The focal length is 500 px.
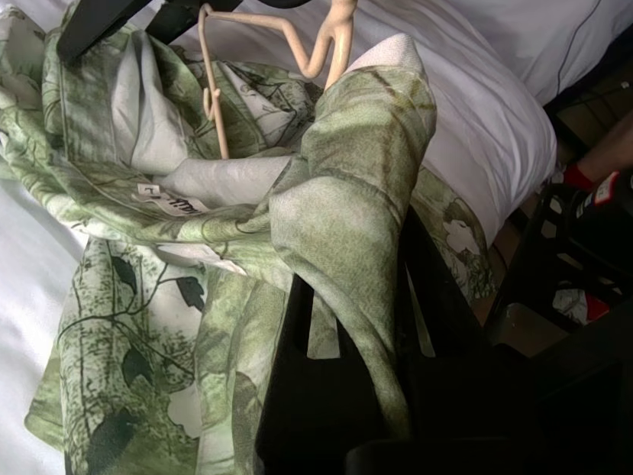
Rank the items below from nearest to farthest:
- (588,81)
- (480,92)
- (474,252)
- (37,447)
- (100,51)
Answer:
(37,447) → (100,51) → (474,252) → (480,92) → (588,81)

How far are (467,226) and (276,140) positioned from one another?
0.225 meters

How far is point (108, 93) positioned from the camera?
30.6 cm

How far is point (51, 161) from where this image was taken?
26.4 centimetres

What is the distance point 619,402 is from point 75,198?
283 millimetres

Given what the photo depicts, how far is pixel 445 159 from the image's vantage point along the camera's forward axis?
1.694ft

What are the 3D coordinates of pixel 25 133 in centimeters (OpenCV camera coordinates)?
(-16.0, -5.7, 26.6)

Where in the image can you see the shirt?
(353, 179)

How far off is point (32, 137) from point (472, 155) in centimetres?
43.2

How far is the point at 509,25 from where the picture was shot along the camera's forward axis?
3.626 feet

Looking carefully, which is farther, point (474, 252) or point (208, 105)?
point (474, 252)

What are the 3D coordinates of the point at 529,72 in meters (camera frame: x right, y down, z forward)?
(0.492, -0.382, 1.138)

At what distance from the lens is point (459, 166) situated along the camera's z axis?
525 mm

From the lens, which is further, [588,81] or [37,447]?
[588,81]

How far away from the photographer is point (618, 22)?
1119mm

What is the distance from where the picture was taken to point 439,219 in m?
0.476

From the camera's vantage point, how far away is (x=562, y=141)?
164.2cm
